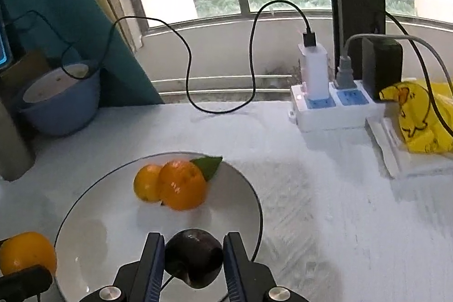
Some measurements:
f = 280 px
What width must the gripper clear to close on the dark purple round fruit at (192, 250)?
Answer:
2.6 centimeters
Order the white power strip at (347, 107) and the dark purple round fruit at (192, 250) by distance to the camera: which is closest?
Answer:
the dark purple round fruit
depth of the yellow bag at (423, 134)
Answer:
18.5 centimeters
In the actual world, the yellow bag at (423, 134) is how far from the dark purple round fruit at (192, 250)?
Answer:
22.4 centimeters
